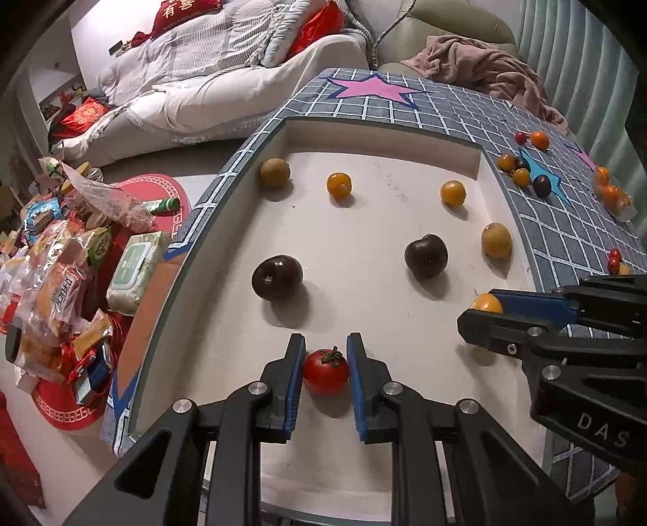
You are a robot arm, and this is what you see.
Seen from the camera, the white tray at <364, 227> lies at a depth of 172 mm.
The sofa at <227, 73> appears at a camera distance of 827 mm.
The camera is separated from the spot at pixel <144, 227> by 436 mm.
Between the small red tomato at <326, 371> and the spot at pixel <428, 97>, the one closer to the camera is the small red tomato at <326, 371>.
Of the spot at pixel <288, 205> and the spot at pixel <170, 361>, the one nearer the lens is the spot at pixel <170, 361>.
For the spot at pixel <141, 262> versus the spot at pixel <469, 407>, the deeper object is the spot at pixel <141, 262>.
The z-distance from the camera to the spot at pixel <383, 411> is 72 mm.
The actual distance between the sofa at <227, 73> and the small red tomato at <326, 371> is close to 1336 mm.
